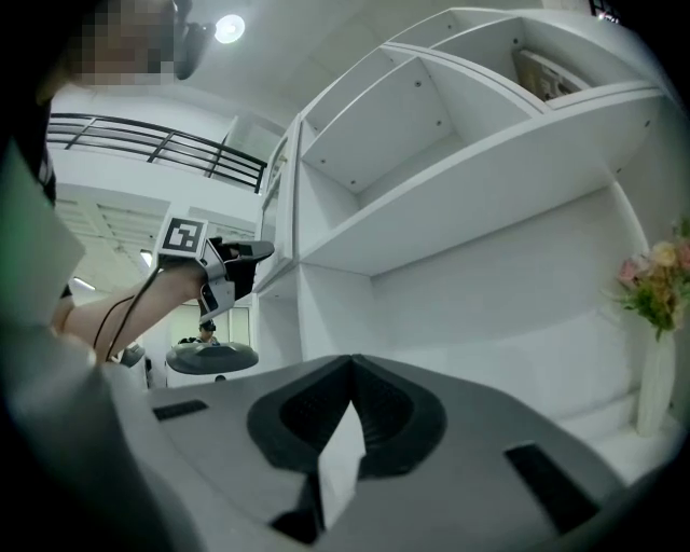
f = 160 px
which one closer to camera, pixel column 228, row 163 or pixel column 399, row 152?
pixel column 399, row 152
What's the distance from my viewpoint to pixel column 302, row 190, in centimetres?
37.4
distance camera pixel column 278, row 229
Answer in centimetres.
34.0
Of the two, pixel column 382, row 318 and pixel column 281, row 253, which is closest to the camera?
pixel column 281, row 253
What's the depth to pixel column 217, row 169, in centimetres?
187.7
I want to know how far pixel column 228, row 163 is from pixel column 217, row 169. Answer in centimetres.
23.0
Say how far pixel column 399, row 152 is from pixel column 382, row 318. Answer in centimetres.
49.7
